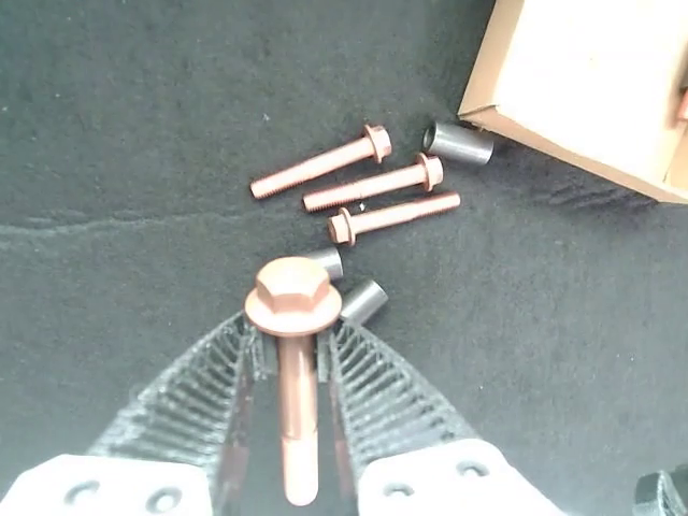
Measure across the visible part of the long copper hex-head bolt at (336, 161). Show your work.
True span ≈ 6.8 cm
Edges: (265, 197), (388, 136)
Span in the image = √((388 − 265)² + (197 − 136)²) = 137 px
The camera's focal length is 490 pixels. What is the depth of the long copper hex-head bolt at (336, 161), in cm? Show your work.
Depth = focal length × true span / span in the image = 490 × 6.8 / 137 = 24.3 cm
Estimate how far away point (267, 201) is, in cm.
24.4
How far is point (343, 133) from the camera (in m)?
0.24
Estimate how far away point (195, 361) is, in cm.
10.4
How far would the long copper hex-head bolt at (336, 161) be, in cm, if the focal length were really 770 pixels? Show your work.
Depth = focal length × true span / span in the image = 770 × 6.8 / 137 = 38.2 cm
